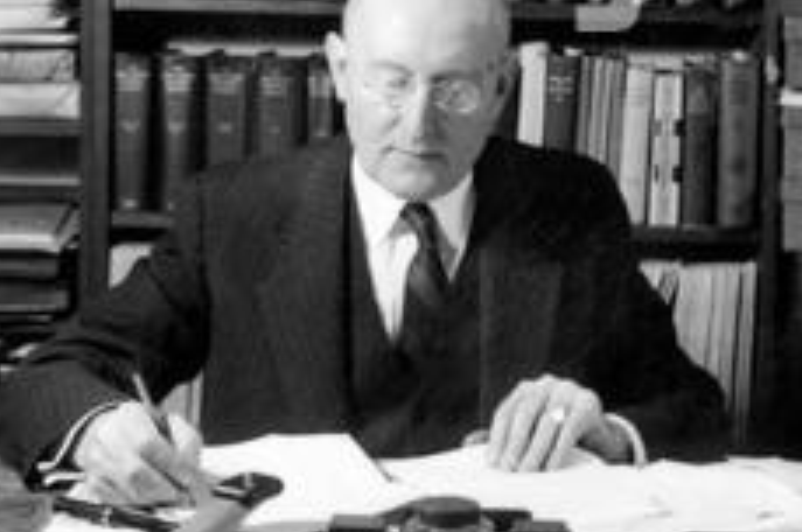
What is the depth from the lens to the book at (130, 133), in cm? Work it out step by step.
Edges: (133, 54), (132, 213)
True size parallel to the image plane ~ 24.9 cm
Apparent size = sqrt((133 - 132)**2 + (213 - 54)**2) = 159 px
Focal length ~ 2040 px
Depth = focal length * true size / apparent size = 2040 * 24.9 / 159 = 319.5 cm
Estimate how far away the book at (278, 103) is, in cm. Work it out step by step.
Edges: (280, 51), (275, 155)
True size parallel to the image plane ~ 16.5 cm
Apparent size = sqrt((280 - 275)**2 + (155 - 51)**2) = 104 px
Depth = focal length * true size / apparent size = 2040 * 16.5 / 104 = 323.7 cm
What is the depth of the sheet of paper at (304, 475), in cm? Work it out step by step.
Edges: (211, 478), (384, 472)
True size parallel to the image plane ~ 14.9 cm
Apparent size = sqrt((384 - 211)**2 + (478 - 472)**2) = 173 px
Depth = focal length * true size / apparent size = 2040 * 14.9 / 173 = 175.7 cm
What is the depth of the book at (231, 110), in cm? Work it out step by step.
Edges: (230, 51), (226, 164)
True size parallel to the image plane ~ 17.8 cm
Apparent size = sqrt((230 - 226)**2 + (164 - 51)**2) = 113 px
Depth = focal length * true size / apparent size = 2040 * 17.8 / 113 = 321.3 cm
